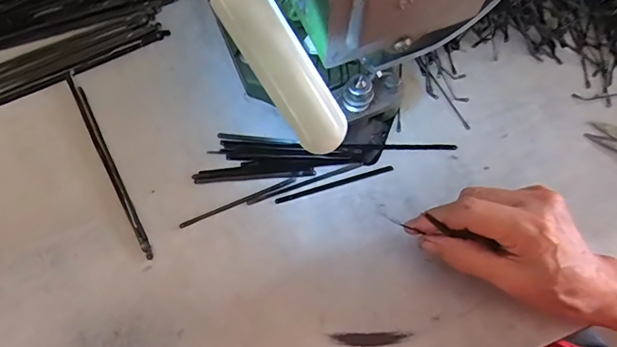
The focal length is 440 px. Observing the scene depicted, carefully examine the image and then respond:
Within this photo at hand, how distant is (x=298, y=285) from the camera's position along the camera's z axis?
33.6 centimetres

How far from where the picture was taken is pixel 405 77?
0.396 metres

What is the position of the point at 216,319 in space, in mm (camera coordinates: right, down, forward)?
(-68, 108, 322)

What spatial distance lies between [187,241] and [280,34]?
21.1 cm

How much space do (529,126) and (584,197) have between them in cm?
7.1

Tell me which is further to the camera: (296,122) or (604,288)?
(604,288)

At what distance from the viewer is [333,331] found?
0.324 meters

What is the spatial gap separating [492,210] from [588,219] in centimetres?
13.2

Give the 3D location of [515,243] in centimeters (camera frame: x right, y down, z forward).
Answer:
(12.8, 4.3, 27.7)

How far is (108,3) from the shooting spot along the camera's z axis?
407 mm

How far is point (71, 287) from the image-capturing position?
12.91 inches

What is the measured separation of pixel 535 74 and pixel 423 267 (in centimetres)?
20.8

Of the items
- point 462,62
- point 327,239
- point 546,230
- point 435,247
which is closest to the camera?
point 546,230

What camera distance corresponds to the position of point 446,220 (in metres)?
0.291

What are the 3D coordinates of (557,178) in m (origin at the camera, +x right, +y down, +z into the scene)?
(0.206, 0.004, 0.372)

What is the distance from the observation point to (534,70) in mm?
401

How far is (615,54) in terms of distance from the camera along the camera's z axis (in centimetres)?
40.0

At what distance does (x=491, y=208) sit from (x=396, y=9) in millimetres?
147

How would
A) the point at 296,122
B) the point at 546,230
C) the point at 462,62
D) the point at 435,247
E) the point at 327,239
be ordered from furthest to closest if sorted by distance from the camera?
the point at 462,62 → the point at 327,239 → the point at 435,247 → the point at 546,230 → the point at 296,122

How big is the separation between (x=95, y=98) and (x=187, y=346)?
22.7cm

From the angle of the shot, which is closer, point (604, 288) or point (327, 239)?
point (604, 288)

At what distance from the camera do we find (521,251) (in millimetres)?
277

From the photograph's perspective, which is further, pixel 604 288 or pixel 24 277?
pixel 24 277
